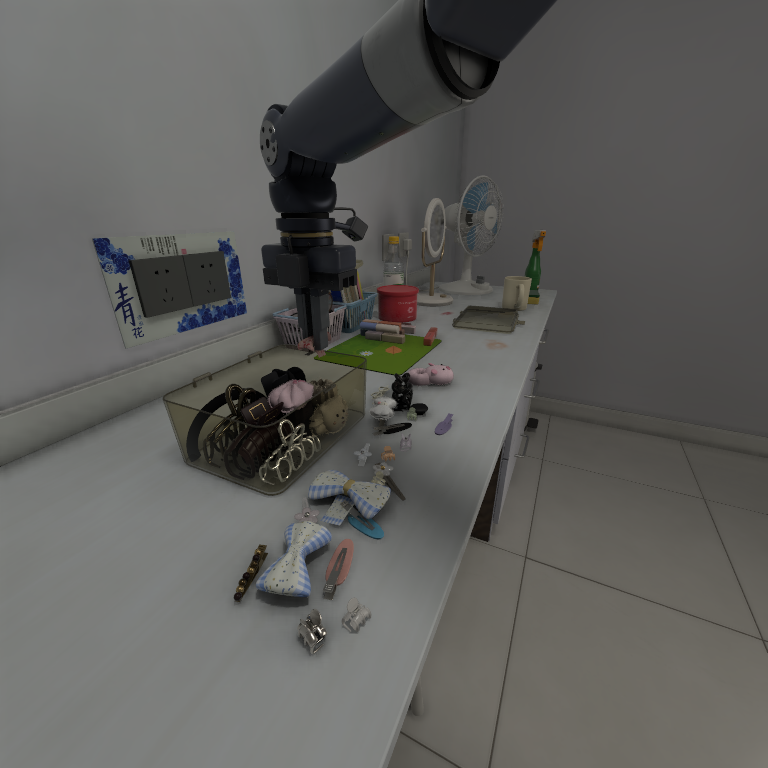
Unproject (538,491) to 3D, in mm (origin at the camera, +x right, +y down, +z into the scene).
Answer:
(634, 441, 1534)

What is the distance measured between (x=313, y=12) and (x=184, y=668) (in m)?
1.122

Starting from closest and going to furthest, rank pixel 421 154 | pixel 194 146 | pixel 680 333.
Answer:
pixel 194 146, pixel 421 154, pixel 680 333

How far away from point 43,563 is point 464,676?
37.69 inches

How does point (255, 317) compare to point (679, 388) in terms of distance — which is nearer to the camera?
point (255, 317)

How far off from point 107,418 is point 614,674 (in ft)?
4.075

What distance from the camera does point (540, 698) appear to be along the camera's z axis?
0.879 metres

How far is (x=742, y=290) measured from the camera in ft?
5.143

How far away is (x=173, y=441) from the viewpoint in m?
0.503

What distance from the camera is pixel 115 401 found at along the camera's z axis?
0.559 meters

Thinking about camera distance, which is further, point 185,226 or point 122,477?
point 185,226

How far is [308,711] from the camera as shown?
0.751 ft

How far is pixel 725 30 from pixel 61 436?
2.273 m

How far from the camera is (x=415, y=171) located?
4.564 feet

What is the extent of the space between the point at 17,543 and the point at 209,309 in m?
0.449

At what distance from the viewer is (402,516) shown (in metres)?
0.376

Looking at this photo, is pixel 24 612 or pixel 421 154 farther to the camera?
pixel 421 154

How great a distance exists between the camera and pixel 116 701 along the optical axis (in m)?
0.234

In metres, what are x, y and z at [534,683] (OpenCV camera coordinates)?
(0.365, 0.727, 0.907)

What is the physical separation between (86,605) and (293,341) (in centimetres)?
61.3

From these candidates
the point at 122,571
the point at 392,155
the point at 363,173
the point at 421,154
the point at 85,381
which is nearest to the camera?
the point at 122,571

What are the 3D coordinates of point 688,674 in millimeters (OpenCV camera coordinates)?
(753, 718, 924)

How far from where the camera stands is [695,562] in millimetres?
1219
